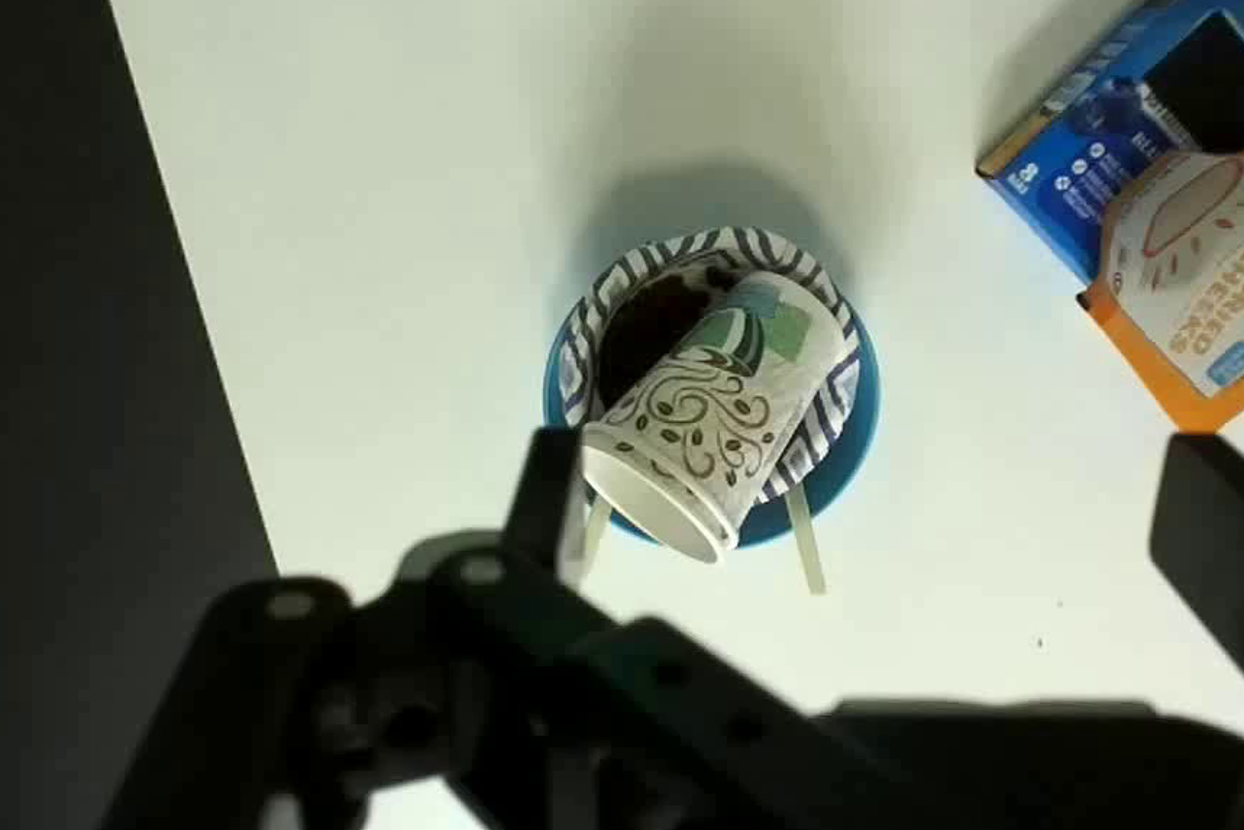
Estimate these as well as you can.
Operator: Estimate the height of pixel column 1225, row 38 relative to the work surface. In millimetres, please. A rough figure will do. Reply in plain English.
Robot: It's 44 millimetres up.
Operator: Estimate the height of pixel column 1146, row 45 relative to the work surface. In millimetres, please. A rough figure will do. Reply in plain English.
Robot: Its height is 40 millimetres.
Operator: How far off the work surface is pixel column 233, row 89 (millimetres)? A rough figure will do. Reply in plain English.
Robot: Its height is 0 millimetres.
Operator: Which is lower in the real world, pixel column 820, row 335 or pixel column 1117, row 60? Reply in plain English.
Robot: Pixel column 1117, row 60 is lower.
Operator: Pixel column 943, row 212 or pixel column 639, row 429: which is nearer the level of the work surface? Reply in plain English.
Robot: It's pixel column 943, row 212.
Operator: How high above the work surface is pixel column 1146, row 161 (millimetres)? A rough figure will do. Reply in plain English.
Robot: Its height is 43 millimetres.
